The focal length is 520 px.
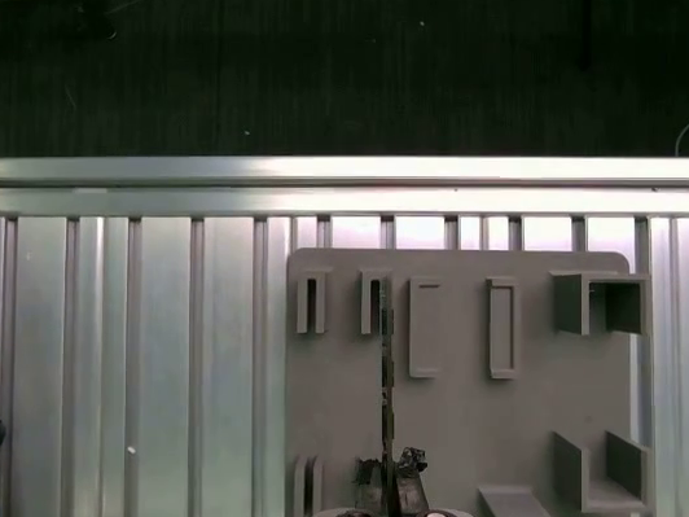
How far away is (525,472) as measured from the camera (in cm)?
30.1

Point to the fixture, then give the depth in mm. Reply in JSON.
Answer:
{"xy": [510, 403], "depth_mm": 304}

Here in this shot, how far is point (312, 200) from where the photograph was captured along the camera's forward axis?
321mm

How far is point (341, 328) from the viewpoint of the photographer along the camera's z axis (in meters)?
0.31

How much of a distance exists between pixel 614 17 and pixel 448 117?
1.478ft

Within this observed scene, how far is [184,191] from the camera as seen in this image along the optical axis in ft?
1.06

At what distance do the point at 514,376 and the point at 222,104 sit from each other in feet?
3.36

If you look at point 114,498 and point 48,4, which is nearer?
point 114,498

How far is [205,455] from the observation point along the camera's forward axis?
0.31 metres

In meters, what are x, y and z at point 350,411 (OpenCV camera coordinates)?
(0.003, 0.092, 0.307)

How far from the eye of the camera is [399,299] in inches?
12.11

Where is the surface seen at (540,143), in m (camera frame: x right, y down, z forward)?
(0.437, -0.257, 1.138)

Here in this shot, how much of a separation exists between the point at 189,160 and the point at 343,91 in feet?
2.92

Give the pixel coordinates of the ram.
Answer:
[384,364]

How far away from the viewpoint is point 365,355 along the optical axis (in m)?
0.31

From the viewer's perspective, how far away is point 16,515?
0.32 meters

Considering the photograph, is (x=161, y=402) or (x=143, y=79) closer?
(x=161, y=402)

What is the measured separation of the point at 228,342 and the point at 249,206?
85mm
